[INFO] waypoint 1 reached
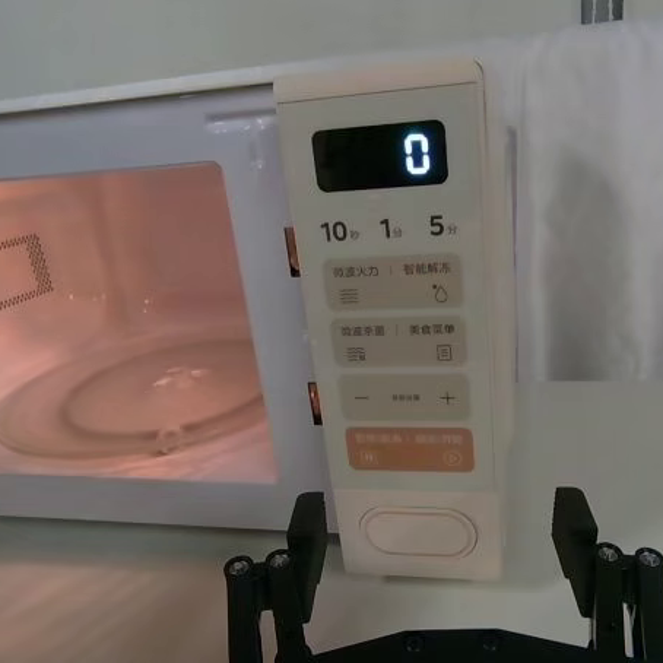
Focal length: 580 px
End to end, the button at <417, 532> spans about 55 millimetres.
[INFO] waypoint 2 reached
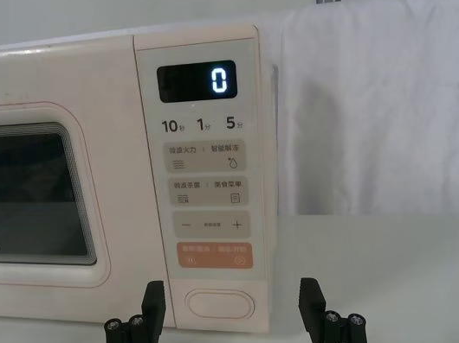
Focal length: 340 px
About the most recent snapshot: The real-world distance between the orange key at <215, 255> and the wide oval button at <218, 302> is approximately 45 millimetres.
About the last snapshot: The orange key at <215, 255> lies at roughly 261 millimetres from the camera.
